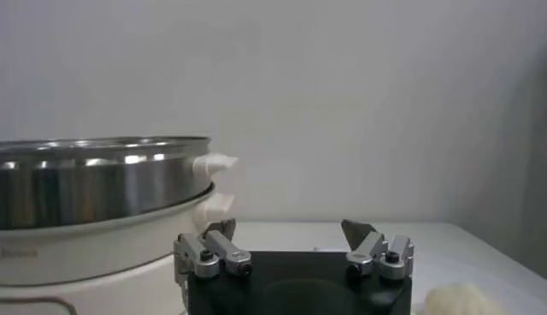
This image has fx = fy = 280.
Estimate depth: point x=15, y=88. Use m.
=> The camera is 0.611 meters from point x=15, y=88.
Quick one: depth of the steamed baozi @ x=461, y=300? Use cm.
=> It's about 30.7 centimeters away.
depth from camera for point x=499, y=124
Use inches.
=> It's about 25.2 inches away.
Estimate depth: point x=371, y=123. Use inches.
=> The depth is 25.6 inches.
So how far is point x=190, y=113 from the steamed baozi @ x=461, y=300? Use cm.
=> Looks like 57.4 centimeters.
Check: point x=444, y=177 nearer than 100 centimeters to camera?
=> yes
